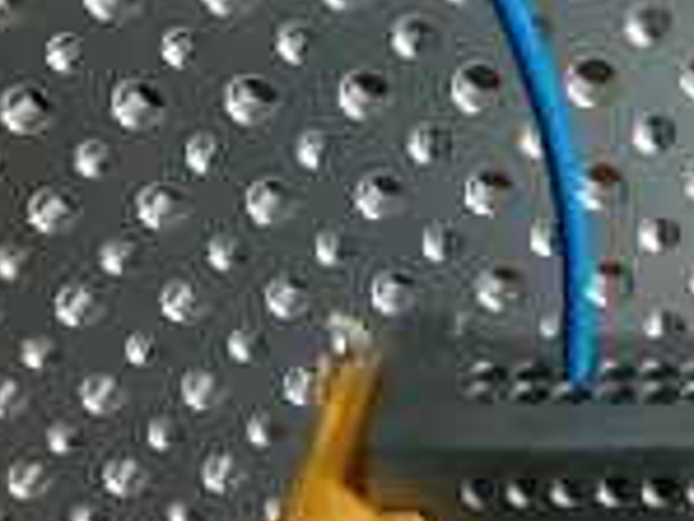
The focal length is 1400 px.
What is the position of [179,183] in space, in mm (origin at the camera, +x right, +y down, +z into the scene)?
(-30, -14, 262)

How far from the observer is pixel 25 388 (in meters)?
0.291

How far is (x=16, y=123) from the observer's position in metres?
0.264

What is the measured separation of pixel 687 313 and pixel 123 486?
0.122 m

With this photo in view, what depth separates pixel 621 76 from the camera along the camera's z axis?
0.236 m

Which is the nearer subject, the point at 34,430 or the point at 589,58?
the point at 589,58

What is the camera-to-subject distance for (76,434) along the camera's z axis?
30.0 cm

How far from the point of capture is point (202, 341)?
0.278 meters

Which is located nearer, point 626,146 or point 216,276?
point 626,146

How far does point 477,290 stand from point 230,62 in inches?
2.40

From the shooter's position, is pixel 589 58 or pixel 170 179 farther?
pixel 170 179

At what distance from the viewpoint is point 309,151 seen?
10.10 inches

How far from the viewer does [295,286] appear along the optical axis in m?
0.272

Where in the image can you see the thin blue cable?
(519, 44)

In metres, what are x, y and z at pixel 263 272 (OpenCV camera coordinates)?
(-0.015, 0.002, 0.268)

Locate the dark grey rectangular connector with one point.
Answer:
[617,411]

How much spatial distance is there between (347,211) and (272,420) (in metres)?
0.054

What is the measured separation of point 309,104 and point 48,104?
0.158 ft

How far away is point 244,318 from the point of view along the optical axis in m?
0.274
